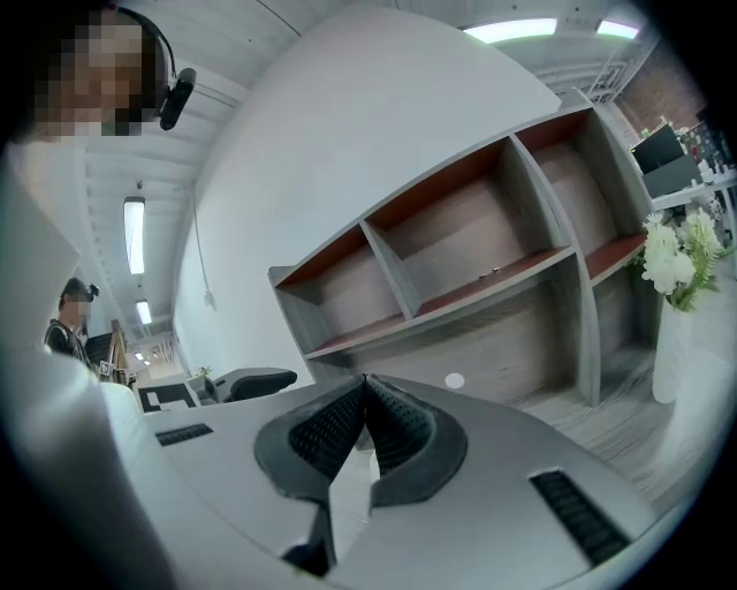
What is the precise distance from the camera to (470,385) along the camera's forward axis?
387 millimetres

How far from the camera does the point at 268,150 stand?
1.906ft

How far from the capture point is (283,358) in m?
0.699

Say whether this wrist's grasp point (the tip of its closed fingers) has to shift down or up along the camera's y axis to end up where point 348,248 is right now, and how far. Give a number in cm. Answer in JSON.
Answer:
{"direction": "up", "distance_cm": 16.0}

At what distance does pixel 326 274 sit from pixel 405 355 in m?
0.334

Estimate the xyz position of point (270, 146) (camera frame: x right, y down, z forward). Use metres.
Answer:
(-0.437, -0.639, 0.575)

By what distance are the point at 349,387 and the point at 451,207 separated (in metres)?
0.415

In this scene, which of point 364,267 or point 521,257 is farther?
point 364,267

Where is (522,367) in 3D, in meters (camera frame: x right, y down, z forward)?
(0.378, 0.187, 0.325)

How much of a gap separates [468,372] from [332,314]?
42.5 cm

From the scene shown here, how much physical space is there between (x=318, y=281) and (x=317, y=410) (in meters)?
0.508

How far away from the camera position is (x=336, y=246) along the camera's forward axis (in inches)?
14.96

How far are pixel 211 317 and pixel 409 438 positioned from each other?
5.178ft

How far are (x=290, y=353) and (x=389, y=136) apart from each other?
32.89 inches

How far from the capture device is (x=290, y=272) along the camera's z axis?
0.410 m

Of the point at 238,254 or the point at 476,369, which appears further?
the point at 238,254

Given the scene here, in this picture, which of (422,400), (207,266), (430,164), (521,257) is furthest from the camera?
(207,266)

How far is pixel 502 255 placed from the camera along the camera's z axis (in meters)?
0.325

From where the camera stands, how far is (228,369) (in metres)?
1.065

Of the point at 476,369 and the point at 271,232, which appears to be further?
the point at 271,232

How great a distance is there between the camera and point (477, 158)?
23.4 cm

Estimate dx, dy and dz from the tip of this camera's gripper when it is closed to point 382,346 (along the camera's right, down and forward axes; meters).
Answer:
(0.047, 0.103, 0.371)

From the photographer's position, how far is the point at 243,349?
2.860ft

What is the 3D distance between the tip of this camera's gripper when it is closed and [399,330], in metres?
0.215

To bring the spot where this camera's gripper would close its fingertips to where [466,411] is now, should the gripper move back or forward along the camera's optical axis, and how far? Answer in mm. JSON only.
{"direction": "back", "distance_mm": 46}

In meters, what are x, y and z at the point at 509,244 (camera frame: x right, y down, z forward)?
(0.310, -0.102, 0.315)

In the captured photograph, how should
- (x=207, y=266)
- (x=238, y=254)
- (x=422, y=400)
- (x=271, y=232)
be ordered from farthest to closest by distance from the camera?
(x=207, y=266) → (x=238, y=254) → (x=271, y=232) → (x=422, y=400)
